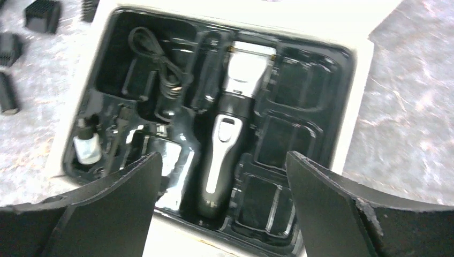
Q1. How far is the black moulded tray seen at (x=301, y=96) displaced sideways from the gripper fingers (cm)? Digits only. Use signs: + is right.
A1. 7.1

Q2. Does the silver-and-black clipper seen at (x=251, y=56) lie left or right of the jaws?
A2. right

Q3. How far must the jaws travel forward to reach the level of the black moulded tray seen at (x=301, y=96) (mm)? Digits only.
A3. 78

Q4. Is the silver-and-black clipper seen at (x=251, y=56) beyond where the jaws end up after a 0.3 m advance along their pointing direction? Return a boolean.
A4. false

